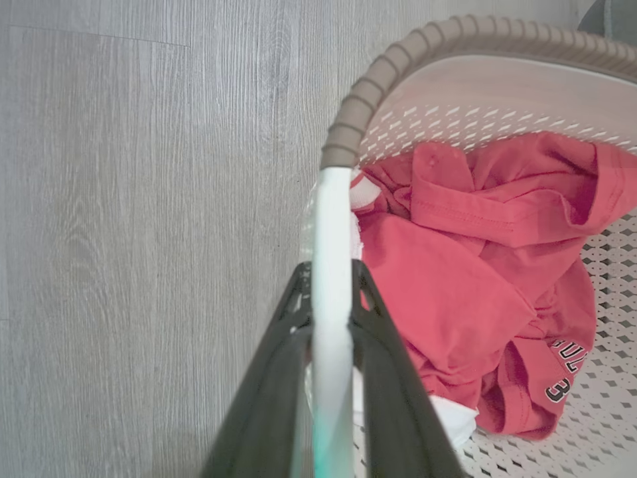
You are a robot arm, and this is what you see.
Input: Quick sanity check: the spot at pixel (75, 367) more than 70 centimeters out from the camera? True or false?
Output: False.
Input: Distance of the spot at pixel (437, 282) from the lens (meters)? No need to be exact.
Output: 0.19 meters.
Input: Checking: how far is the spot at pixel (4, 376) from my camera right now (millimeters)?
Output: 357 millimeters.
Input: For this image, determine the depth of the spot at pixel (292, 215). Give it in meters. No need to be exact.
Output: 0.42 meters.
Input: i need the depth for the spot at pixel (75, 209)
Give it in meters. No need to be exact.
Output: 0.37 meters.
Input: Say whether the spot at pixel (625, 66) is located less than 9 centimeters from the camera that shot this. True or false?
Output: False.
